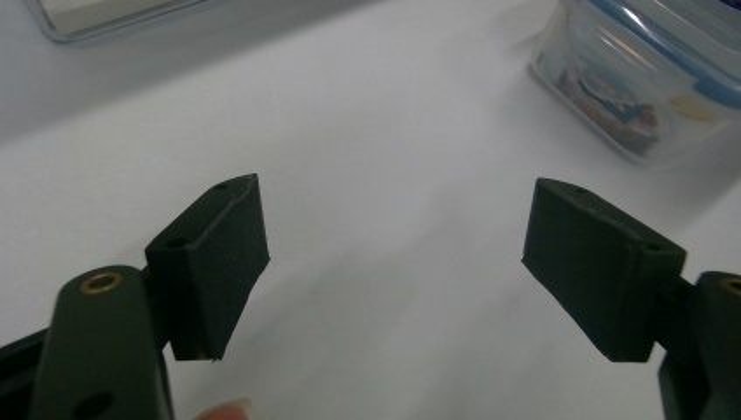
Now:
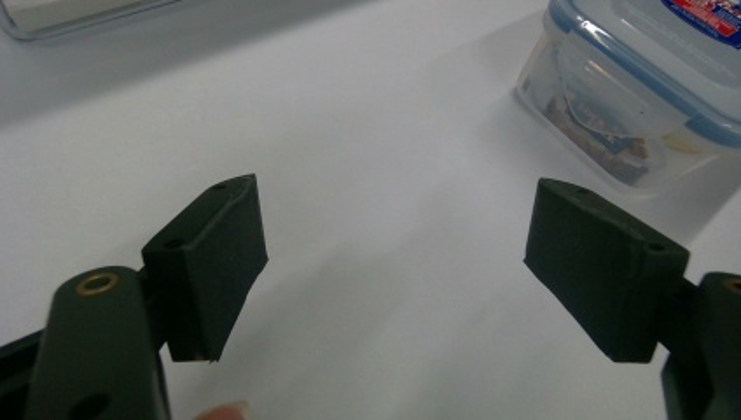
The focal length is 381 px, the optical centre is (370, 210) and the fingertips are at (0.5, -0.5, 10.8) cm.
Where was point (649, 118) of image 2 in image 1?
[657, 82]
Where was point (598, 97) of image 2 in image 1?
[608, 64]
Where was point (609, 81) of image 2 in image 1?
[618, 46]
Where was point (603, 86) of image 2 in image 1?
[613, 52]
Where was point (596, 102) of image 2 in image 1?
[606, 69]
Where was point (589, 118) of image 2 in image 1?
[600, 86]
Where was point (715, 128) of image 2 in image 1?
[726, 92]
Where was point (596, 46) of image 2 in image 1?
[606, 12]
